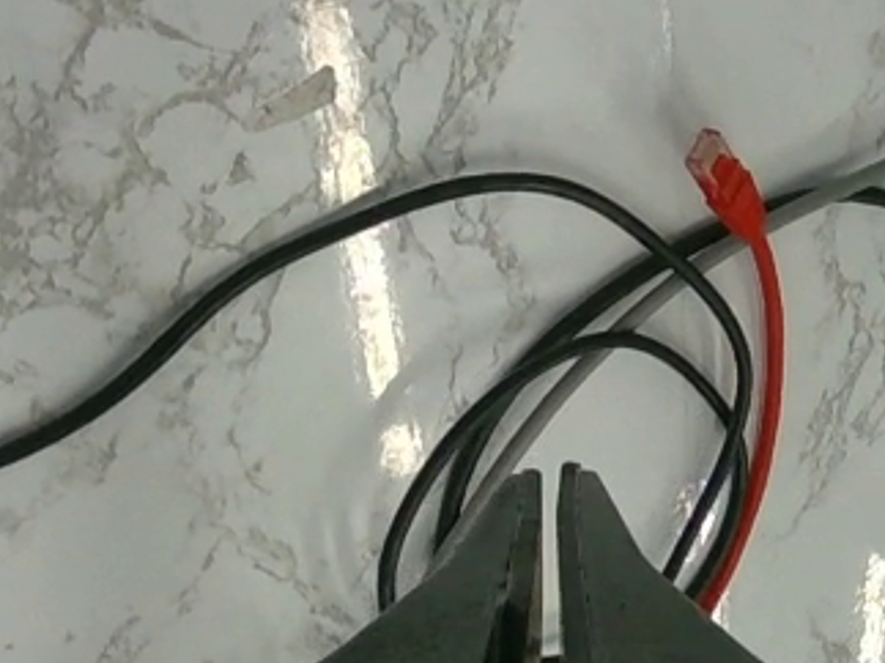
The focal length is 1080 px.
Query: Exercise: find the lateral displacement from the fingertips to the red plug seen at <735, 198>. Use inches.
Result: right by 2.1 in
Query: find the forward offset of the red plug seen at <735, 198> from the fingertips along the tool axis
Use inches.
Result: about 5.9 in
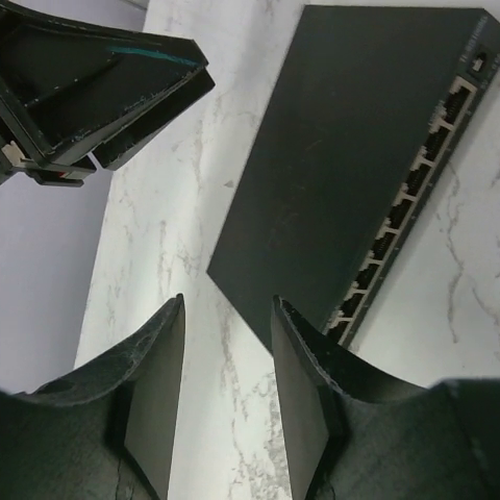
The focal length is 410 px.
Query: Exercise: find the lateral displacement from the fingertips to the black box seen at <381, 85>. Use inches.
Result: right by 2.4 in
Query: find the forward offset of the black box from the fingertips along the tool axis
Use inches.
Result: about 2.9 in
